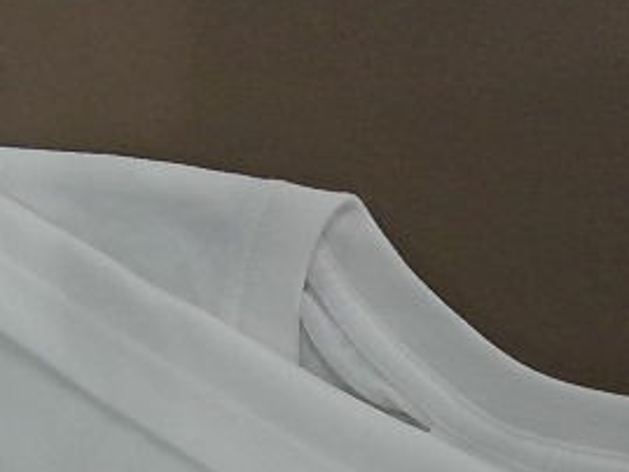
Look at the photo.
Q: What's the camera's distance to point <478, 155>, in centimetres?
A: 32.6 cm.
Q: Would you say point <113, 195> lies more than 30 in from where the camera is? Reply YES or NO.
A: NO.
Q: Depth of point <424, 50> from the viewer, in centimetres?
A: 33.4 cm.
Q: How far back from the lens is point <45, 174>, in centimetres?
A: 36.0 cm.
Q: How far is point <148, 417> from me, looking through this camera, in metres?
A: 0.341 m.
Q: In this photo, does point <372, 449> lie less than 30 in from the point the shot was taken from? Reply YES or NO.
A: YES.
